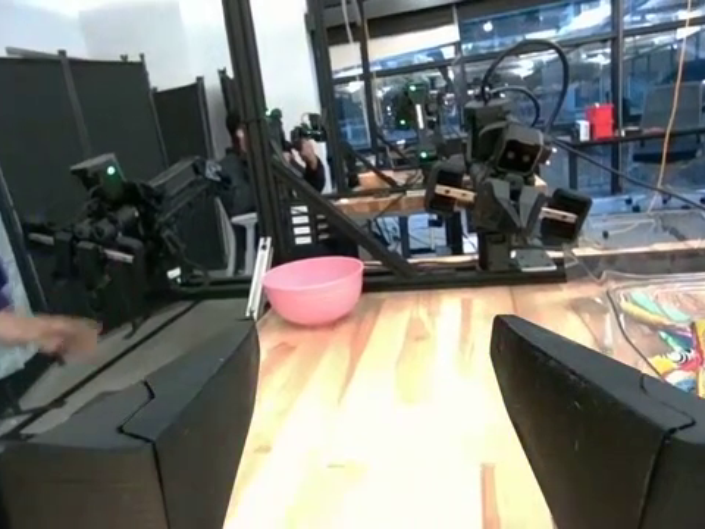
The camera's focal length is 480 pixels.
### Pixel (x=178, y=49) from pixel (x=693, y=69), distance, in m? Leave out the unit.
4.35

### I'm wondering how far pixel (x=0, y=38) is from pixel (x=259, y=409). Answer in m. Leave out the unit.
3.82

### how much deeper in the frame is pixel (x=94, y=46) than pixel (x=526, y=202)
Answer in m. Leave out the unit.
3.22

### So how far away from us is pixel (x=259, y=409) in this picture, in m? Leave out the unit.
0.48

